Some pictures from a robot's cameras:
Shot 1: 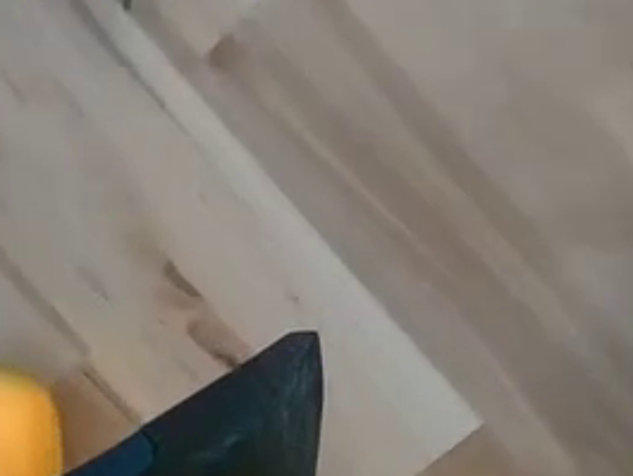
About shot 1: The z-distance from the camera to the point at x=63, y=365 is two hundred eighty-one millimetres.
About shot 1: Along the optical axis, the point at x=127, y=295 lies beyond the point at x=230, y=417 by one hundred ninety-two millimetres.
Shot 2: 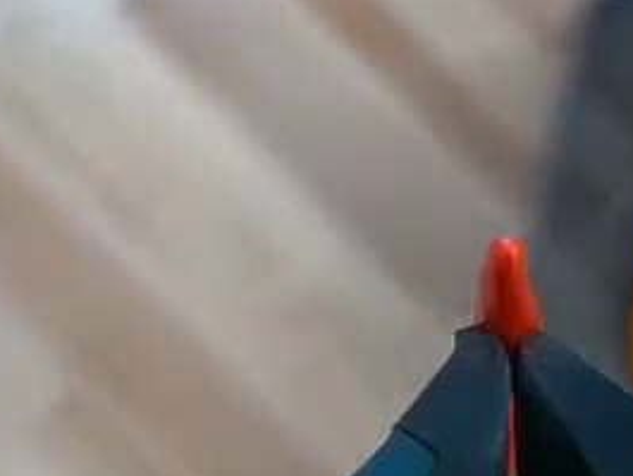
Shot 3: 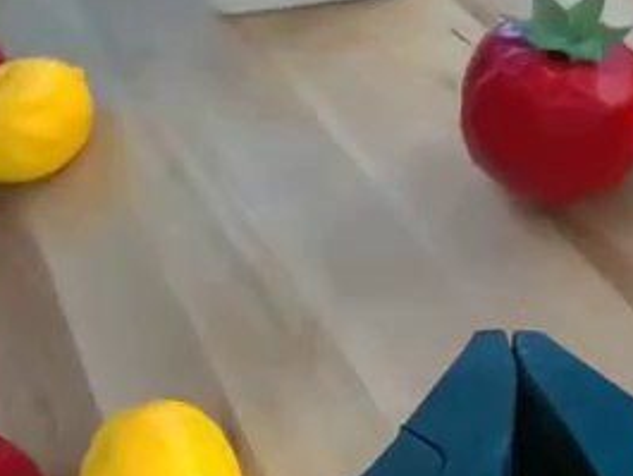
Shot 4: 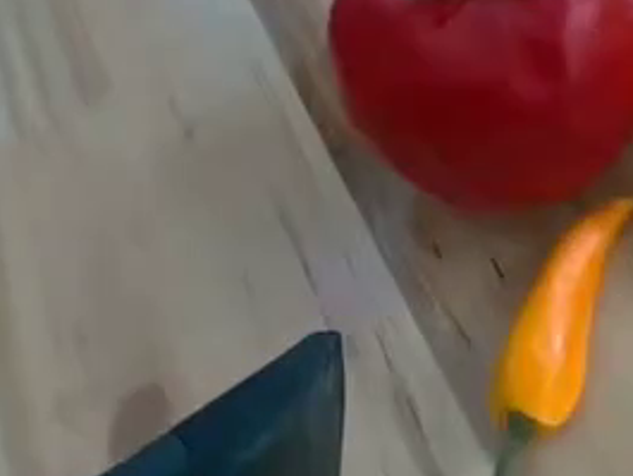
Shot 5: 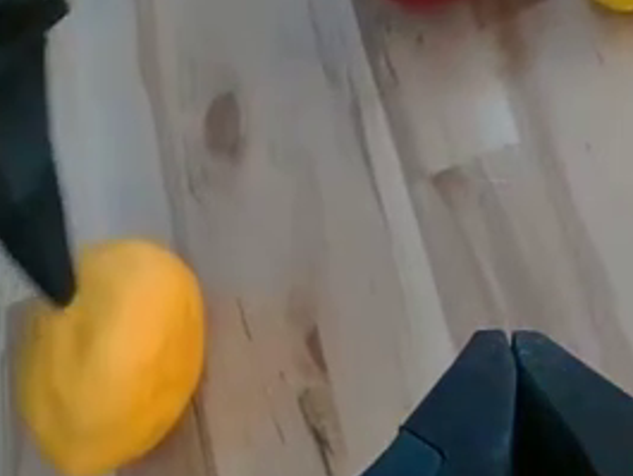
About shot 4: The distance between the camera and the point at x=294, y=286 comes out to one hundred eighty-six millimetres.
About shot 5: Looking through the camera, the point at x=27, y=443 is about three hundred ten millimetres away.
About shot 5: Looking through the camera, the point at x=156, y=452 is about two hundred eighty-four millimetres away.
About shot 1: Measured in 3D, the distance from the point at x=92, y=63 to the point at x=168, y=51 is twenty-six millimetres.
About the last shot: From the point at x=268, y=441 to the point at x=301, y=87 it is one hundred thirty-six millimetres.
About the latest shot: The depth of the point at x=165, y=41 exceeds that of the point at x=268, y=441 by eighty-seven millimetres.
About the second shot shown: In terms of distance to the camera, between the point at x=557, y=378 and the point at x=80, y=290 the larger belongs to the point at x=80, y=290.
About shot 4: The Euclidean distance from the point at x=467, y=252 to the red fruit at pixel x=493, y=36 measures sixty-two millimetres.
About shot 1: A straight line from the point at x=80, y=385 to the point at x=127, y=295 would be thirty-eight millimetres long.
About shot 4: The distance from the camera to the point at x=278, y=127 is two hundred eleven millimetres.
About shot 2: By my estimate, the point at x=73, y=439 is two hundred sixty-four millimetres from the camera.
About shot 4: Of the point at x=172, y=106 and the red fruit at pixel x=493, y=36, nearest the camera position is the red fruit at pixel x=493, y=36.
